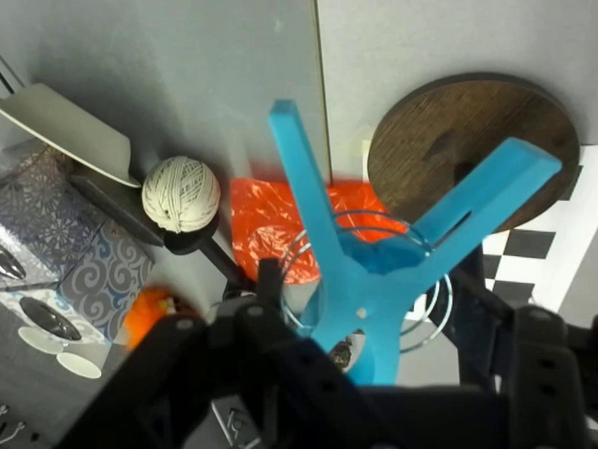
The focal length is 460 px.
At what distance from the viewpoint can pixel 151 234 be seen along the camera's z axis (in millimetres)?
516

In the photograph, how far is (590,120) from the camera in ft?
1.232

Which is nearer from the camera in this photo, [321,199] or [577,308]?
[321,199]

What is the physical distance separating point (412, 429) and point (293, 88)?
1.164 ft

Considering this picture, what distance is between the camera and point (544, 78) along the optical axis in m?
0.361

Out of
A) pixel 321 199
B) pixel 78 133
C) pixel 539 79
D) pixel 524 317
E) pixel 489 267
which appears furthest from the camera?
pixel 489 267

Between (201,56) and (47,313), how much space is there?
362 millimetres

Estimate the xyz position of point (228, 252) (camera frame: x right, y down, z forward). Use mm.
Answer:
(-87, 35, 559)

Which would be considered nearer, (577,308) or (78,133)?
(78,133)

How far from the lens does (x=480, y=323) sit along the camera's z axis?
0.130m

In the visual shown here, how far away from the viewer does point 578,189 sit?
420mm

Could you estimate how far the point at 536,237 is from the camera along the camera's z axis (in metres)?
0.466

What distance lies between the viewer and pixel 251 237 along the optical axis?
0.500 meters

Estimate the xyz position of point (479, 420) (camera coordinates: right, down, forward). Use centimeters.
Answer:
(3.4, 3.7, 9.0)

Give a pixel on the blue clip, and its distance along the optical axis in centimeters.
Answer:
[379, 289], 15.2 centimeters

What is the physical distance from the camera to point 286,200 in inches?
18.29

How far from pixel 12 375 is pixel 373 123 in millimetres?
3636

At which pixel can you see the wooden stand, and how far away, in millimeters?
(450, 125), 386 millimeters

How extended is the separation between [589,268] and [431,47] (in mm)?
287
